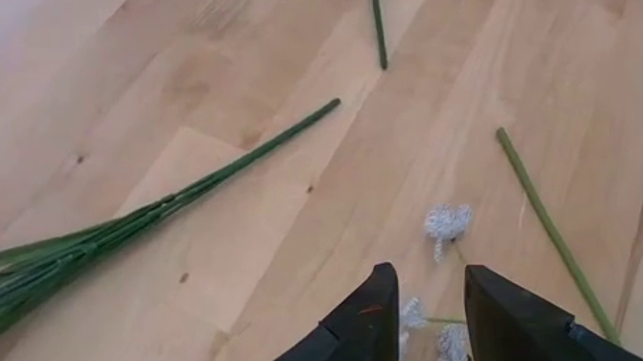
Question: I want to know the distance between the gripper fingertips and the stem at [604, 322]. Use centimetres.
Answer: approx 18.4 centimeters

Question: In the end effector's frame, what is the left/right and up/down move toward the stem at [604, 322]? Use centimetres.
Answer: 11.1 centimeters right / 8.7 centimeters down

